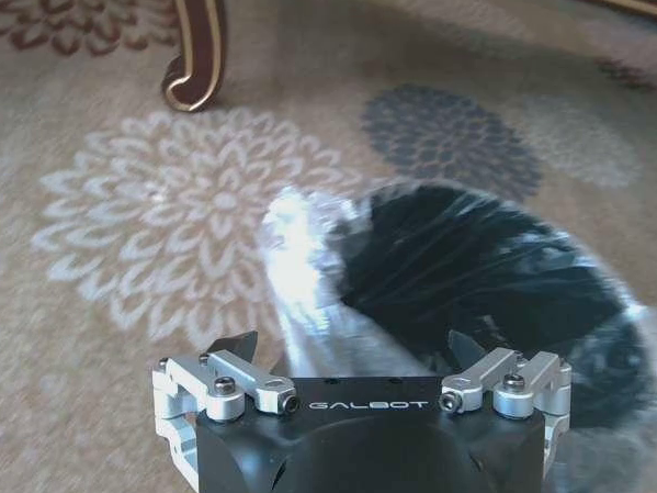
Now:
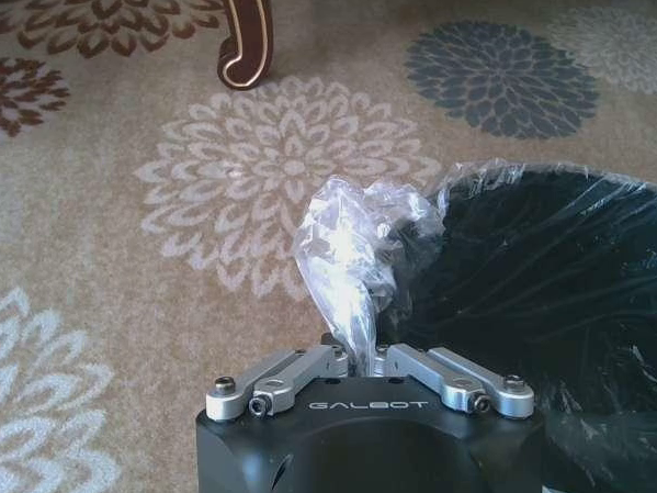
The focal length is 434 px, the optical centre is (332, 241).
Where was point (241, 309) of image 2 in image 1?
[130, 352]
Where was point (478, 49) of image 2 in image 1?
[434, 115]
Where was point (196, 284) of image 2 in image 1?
[81, 317]
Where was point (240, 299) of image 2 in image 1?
[131, 340]
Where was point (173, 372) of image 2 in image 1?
[23, 423]
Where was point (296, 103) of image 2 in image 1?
[241, 135]
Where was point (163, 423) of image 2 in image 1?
out of view
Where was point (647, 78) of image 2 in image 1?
[586, 168]
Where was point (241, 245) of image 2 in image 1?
[146, 278]
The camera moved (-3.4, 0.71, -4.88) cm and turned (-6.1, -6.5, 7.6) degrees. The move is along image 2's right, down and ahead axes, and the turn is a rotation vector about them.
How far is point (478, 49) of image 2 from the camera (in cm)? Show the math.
Same point in image 1: (434, 115)
Lens distortion: small
Without the rotation = (434, 115) rotated by (6.1, 6.5, -7.6) degrees = (470, 41)
Disparity in x = 470 − 478 = -8 px, too small to triangulate
Depth ≈ 88.3 cm
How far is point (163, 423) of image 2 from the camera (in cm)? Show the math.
Same point in image 1: out of view, so can't triangulate
Depth ≈ 44.7 cm
